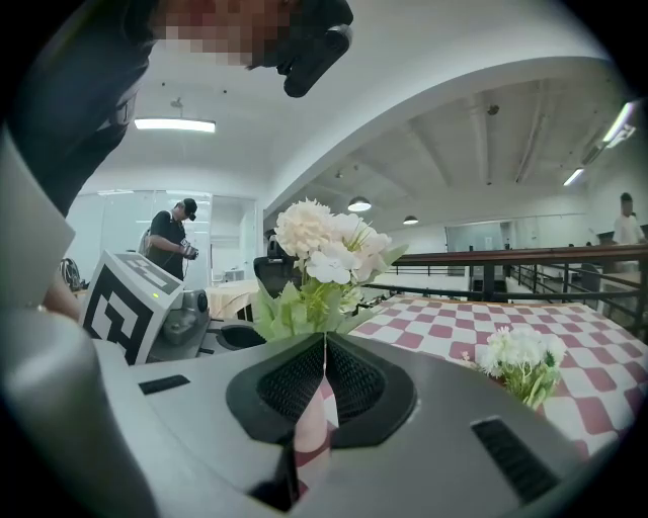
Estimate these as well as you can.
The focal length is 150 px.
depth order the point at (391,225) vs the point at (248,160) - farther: the point at (391,225)
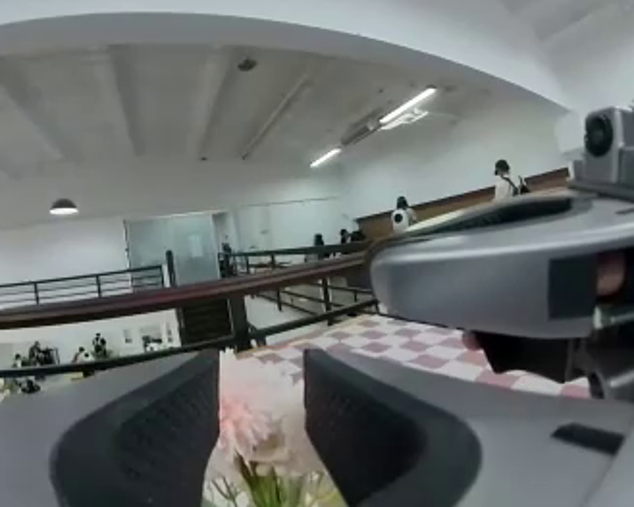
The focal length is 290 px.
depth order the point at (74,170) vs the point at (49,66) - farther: the point at (74,170)
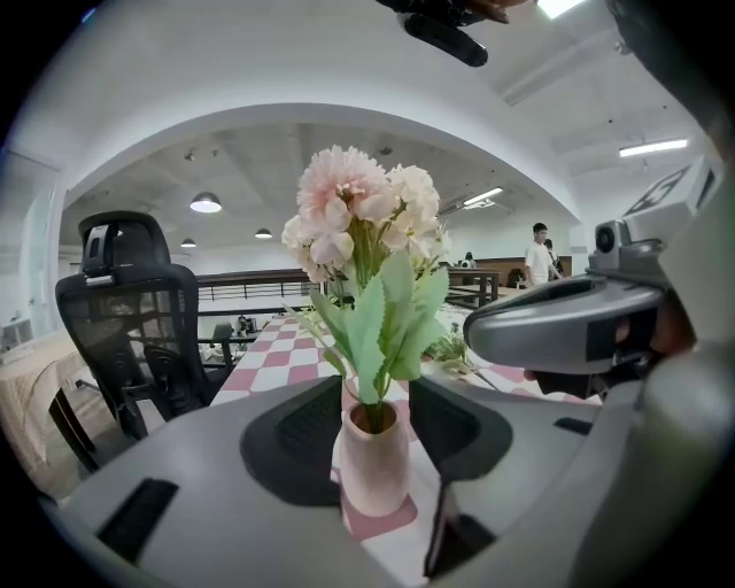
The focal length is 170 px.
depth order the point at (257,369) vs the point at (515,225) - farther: the point at (515,225)
